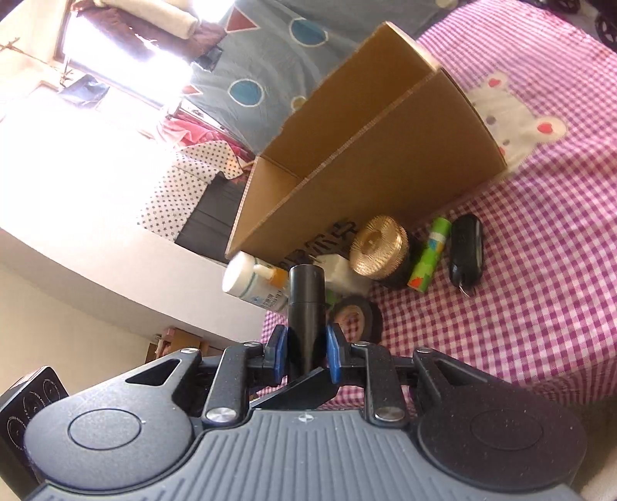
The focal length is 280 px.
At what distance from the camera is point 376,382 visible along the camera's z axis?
0.071 metres

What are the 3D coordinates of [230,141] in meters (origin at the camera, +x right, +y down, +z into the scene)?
(-0.493, -0.793, 1.712)

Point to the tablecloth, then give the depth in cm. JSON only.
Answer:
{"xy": [540, 270], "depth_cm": 14.1}

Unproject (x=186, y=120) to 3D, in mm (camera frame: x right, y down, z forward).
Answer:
(-791, -946, 1624)

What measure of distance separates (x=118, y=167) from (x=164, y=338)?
1263 mm

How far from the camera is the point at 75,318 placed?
107.1 centimetres

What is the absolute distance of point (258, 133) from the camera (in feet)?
5.474

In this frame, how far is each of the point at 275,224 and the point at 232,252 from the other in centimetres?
7.4

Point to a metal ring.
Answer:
(466, 293)

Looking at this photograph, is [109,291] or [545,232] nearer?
[545,232]

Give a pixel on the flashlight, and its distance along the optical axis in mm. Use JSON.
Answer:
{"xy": [307, 305], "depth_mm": 129}

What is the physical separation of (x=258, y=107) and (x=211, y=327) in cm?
127.2

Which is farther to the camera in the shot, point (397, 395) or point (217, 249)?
point (217, 249)

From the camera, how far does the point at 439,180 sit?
20.9 centimetres

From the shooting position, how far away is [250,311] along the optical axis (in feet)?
3.610

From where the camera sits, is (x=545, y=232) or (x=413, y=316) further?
(x=413, y=316)

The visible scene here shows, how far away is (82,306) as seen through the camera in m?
1.029

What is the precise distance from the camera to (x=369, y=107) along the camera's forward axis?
349 millimetres

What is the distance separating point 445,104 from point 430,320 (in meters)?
0.157

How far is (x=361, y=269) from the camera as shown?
23.2cm
